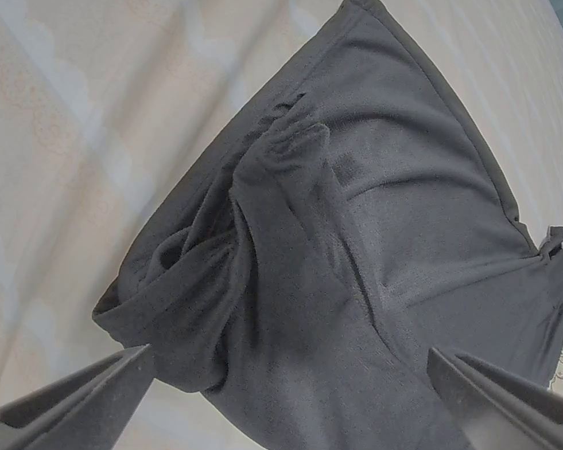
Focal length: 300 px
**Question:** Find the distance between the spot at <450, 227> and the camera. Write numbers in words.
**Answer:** twenty-two centimetres

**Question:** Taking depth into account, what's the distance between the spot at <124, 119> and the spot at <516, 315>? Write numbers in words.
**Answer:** forty-one centimetres

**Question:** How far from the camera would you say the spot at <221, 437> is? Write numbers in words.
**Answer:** fourteen centimetres

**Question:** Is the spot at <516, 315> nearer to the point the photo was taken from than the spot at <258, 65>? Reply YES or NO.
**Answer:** NO

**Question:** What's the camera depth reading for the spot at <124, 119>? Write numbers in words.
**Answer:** twelve centimetres

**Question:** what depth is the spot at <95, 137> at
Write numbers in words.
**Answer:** twelve centimetres

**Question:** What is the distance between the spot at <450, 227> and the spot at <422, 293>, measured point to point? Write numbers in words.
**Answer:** six centimetres

